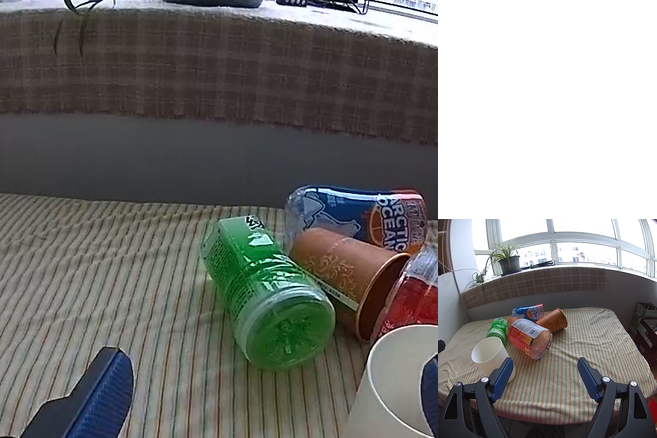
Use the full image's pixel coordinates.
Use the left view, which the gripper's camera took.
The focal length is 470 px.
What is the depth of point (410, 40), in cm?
52.2
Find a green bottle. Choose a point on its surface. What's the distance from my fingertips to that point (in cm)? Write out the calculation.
Where the fingertips would meet: at (271, 359), depth ≈ 13.1 cm
Green bottle: at (266, 294), depth ≈ 28.5 cm
Ahead = object depth - fingertip depth = 28.5 - 13.1 = 15.4 cm
Right of the fingertips ≈ -0.3 cm
Down from the fingertips ≈ 0.0 cm
Distance = √(ahead² + right² + down²) = √(15.4² + (-0.3)² + 0.0²) = 15.4 cm
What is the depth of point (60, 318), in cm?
32.1
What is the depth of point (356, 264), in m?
0.329
